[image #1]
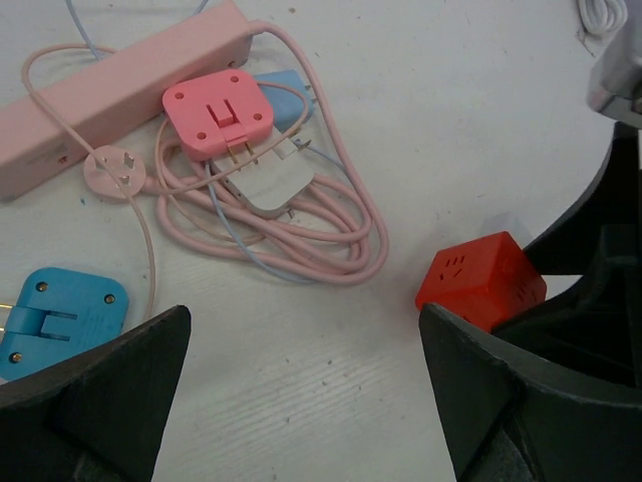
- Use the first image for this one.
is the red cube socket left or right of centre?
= right
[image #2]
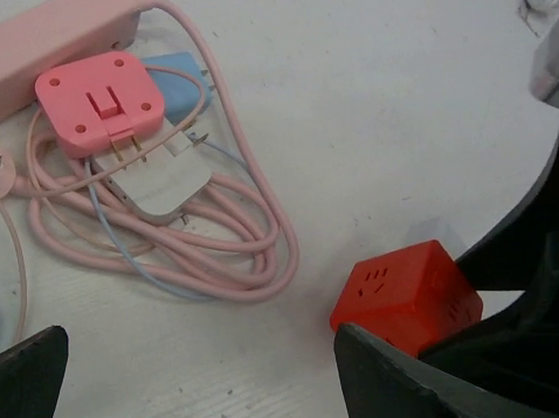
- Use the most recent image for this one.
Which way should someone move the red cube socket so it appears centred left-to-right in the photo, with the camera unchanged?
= left
